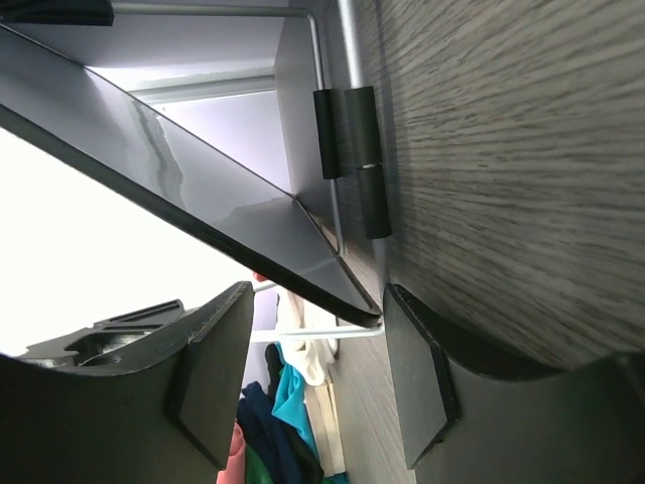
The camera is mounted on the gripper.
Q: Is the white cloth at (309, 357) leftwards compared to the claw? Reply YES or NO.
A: YES.
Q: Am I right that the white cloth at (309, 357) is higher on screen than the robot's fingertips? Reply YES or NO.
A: NO.
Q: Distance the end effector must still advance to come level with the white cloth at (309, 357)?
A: About 7.9cm.
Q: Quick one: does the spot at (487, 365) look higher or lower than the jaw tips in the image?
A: Lower.
